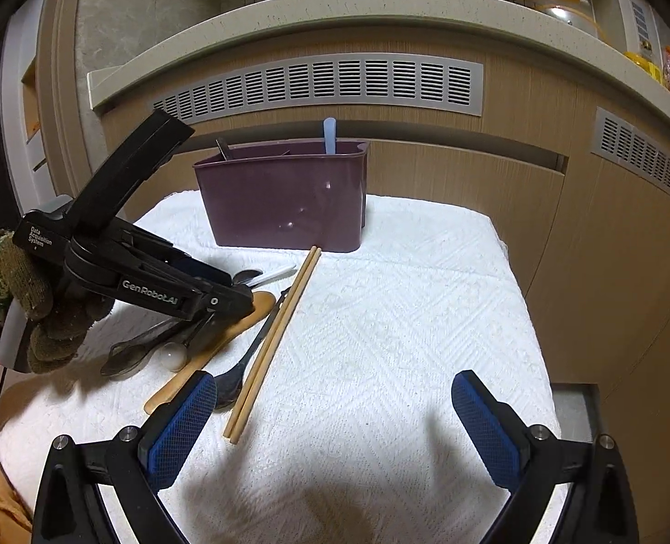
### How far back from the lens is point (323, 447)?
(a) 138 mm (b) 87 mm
a

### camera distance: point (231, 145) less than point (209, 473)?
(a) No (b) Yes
a

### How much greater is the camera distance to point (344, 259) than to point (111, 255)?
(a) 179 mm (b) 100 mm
a

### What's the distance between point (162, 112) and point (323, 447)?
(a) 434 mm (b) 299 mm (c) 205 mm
c

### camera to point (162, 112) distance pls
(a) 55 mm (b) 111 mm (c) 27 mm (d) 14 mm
b

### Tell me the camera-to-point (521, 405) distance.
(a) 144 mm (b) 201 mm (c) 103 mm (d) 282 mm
a

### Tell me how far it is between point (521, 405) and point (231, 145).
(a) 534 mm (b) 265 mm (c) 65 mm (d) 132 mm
a

